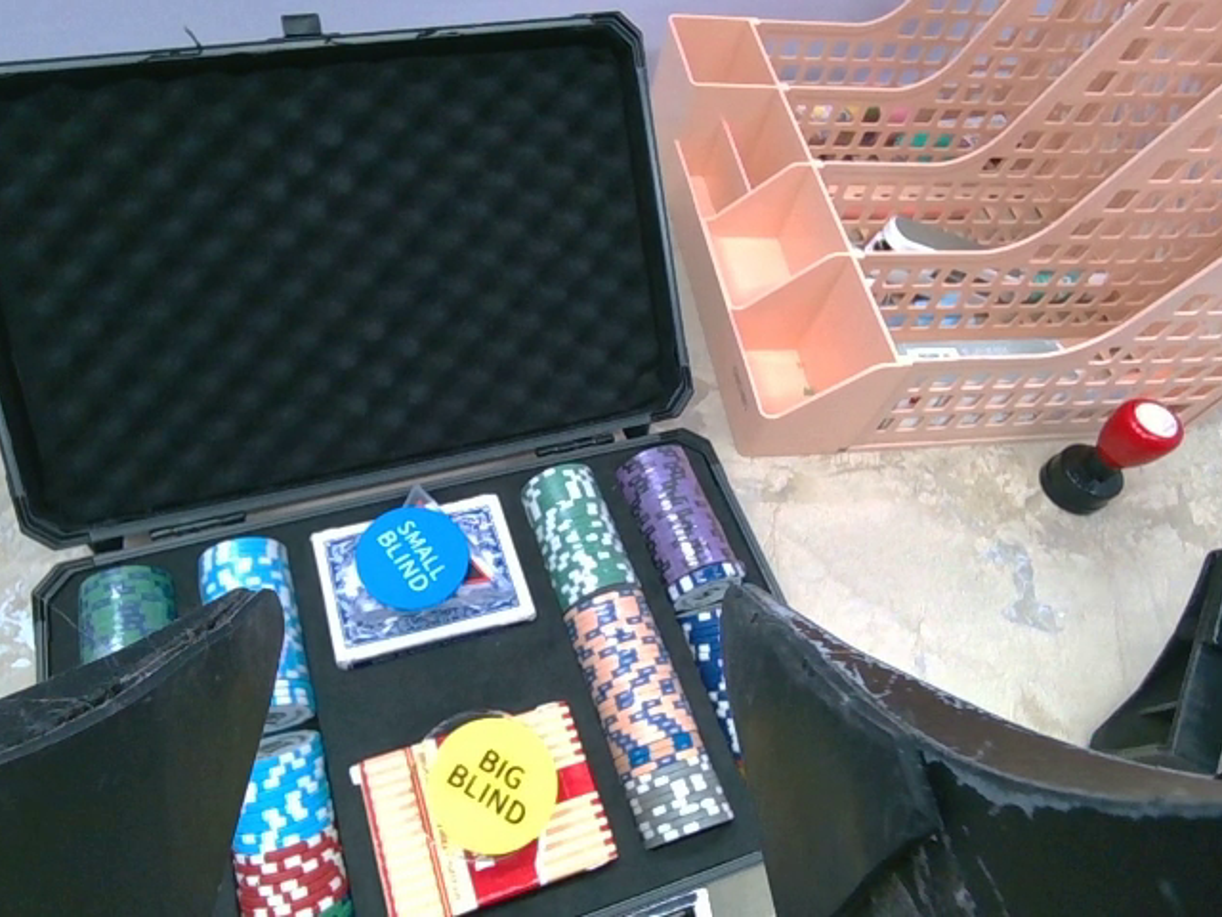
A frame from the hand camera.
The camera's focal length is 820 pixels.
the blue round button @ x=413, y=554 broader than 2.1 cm Yes
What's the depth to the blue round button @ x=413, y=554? Looks like 36.2 cm.
